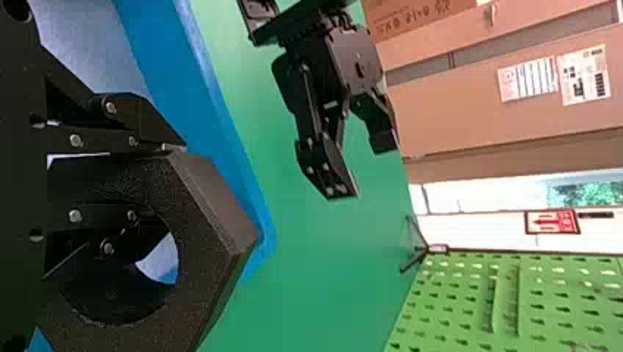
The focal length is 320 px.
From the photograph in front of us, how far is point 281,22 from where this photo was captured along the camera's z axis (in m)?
0.237

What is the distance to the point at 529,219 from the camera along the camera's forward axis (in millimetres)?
1304

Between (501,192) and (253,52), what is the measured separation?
3.499 m

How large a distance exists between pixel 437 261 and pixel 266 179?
30.22 inches

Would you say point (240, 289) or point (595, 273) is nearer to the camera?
point (240, 289)

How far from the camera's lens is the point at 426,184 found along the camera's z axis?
97.03 inches

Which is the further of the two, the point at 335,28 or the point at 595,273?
the point at 595,273

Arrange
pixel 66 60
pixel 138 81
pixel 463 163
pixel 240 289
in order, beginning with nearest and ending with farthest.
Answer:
pixel 66 60
pixel 138 81
pixel 240 289
pixel 463 163

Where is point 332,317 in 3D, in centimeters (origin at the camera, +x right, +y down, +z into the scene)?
(3.9, 27.8, 63.3)

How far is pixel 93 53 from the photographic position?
316mm

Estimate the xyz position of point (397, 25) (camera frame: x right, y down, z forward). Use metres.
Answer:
(0.607, -1.106, 2.270)

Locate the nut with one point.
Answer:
[212,204]

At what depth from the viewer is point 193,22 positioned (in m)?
0.311

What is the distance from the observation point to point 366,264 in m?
0.764

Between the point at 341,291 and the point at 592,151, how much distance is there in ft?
6.842

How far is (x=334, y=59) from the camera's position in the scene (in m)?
0.214

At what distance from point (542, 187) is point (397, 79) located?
196.7cm

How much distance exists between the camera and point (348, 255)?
70.3 centimetres
